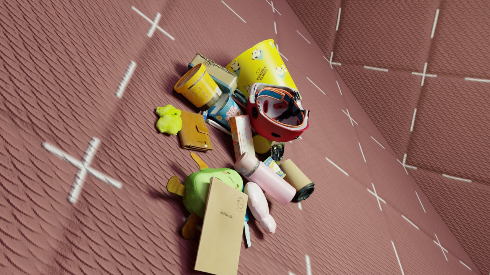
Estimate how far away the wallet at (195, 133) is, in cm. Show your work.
Opposite edges: (187, 111), (198, 151)
Actual span parallel to the image plane ≈ 12.0 cm
Span in pixels = √((198 − 187)² + (151 − 111)²) = 41 px
Focal length ≈ 350 px
Distance = focal length × actual span ÷ span in pixels = 350 × 12.0 ÷ 41 = 102.4 cm
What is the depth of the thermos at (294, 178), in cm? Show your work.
Opposite edges: (289, 159), (305, 199)
Actual span parallel to the image plane ≈ 15.5 cm
Span in pixels = √((305 − 289)² + (199 − 159)²) = 43 px
Distance = focal length × actual span ÷ span in pixels = 350 × 15.5 ÷ 43 = 126.2 cm
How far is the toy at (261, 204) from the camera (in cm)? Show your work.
Opposite edges: (248, 182), (270, 233)
Actual span parallel to the image plane ≈ 16.2 cm
Span in pixels = √((270 − 248)² + (233 − 182)²) = 56 px
Distance = focal length × actual span ÷ span in pixels = 350 × 16.2 ÷ 56 = 101.2 cm
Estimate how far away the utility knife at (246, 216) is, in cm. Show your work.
Opposite edges: (243, 187), (248, 247)
Actual span parallel to the image plane ≈ 16.9 cm
Span in pixels = √((248 − 243)² + (247 − 187)²) = 60 px
Distance = focal length × actual span ÷ span in pixels = 350 × 16.9 ÷ 60 = 98.6 cm
